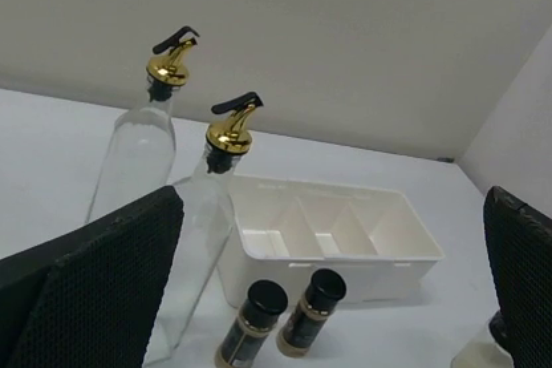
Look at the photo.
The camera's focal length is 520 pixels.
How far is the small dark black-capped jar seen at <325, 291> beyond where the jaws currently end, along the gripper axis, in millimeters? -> ~132 mm
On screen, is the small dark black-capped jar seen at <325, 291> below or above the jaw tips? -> below
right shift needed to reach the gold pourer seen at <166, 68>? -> no
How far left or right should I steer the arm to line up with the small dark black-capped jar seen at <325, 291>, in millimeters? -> left 20 mm
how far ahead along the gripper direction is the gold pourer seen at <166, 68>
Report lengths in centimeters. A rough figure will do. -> ~23 cm
